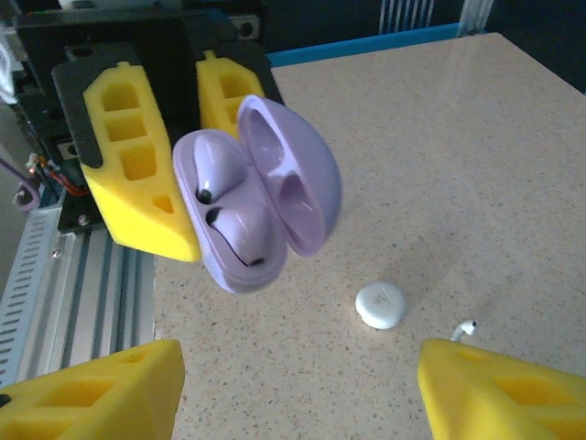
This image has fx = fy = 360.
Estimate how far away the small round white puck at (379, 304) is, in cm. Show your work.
Real span ≈ 4.6 cm
Endpoints: (363, 287), (397, 322)
Span in the image = sqrt((397 - 363)^2 + (322 - 287)^2) = 49 px
Depth = focal length * real span / span in the image = 360 * 4.6 / 49 = 33.8 cm
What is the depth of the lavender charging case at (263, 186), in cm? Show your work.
Real span ≈ 4.2 cm
Endpoints: (195, 229), (328, 147)
Span in the image = sqrt((328 - 195)^2 + (229 - 147)^2) = 156 px
Depth = focal length * real span / span in the image = 360 * 4.2 / 156 = 9.7 cm
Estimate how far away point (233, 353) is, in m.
0.351
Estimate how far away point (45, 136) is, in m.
0.141
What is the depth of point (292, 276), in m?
0.402
